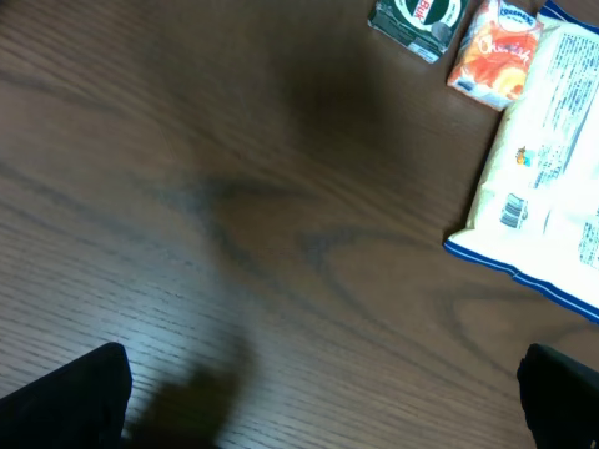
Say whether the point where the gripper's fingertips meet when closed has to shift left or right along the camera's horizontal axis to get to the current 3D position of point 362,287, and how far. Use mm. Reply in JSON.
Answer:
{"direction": "right", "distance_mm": 43}

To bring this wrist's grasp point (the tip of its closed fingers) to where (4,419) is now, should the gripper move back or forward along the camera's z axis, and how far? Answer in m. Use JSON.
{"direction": "back", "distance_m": 0.029}

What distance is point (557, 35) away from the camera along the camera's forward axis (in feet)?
0.998

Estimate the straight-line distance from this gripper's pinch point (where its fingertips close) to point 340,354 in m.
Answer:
0.208

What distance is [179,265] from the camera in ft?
0.910

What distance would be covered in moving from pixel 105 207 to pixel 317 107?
0.162 meters

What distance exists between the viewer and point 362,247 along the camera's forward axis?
30.0 cm

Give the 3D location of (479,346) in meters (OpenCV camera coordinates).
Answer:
(0.143, 0.096, 0.311)

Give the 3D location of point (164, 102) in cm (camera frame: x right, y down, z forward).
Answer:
(-9.2, -8.3, 28.2)

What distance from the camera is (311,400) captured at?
28.7cm

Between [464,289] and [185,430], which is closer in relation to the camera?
[185,430]

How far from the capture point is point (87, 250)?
10.57 inches

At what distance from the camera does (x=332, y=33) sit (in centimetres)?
30.6

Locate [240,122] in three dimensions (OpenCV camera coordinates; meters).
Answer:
(-0.042, -0.072, 0.290)

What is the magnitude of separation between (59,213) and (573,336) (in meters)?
0.402

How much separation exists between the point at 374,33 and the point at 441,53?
53 millimetres

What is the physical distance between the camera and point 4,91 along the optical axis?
0.266 metres

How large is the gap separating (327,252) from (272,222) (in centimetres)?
4.5

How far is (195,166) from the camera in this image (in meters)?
0.283

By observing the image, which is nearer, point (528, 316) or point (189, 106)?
point (189, 106)

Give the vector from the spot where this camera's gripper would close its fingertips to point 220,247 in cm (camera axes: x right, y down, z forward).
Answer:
(-5.8, -1.8, 18.8)

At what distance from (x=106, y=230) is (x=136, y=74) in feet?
0.352

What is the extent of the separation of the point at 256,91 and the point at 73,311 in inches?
7.52

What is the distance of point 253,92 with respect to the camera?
293 mm

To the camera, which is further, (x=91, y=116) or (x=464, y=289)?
(x=464, y=289)
